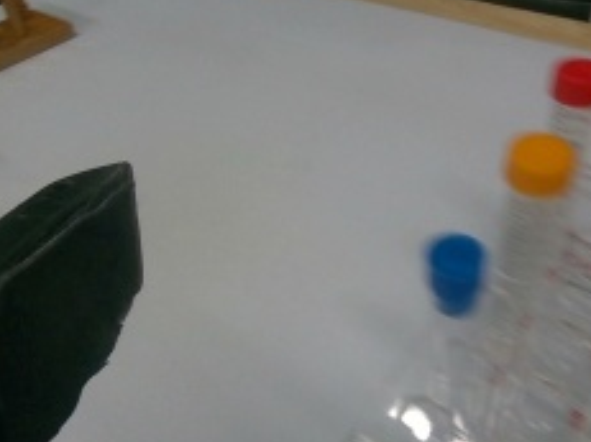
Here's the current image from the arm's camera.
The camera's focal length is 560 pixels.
i need the depth for the orange-capped tube at (541, 164)
Report lengths in inches. Roughly is fine. Say it as you would aloud. Seven inches
